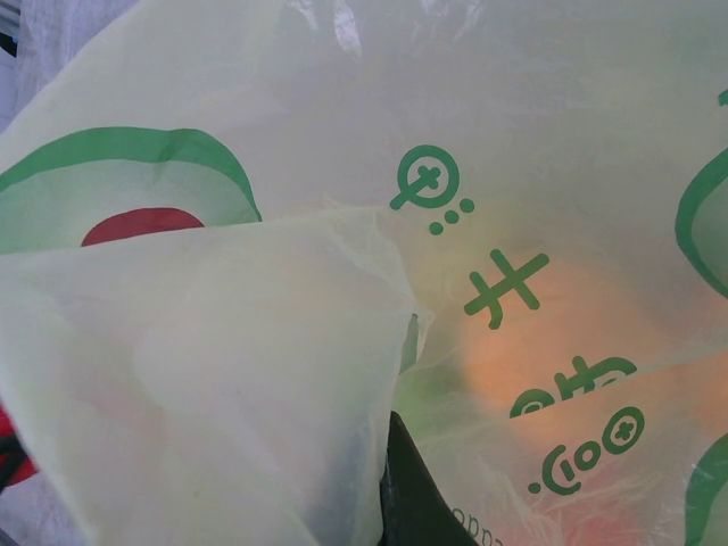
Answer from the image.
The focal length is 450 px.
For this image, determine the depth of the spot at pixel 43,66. 57.4 cm
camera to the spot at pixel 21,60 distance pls 61.7 cm
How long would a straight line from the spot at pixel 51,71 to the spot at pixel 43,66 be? 2.8 cm
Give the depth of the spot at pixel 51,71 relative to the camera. 56.0 cm
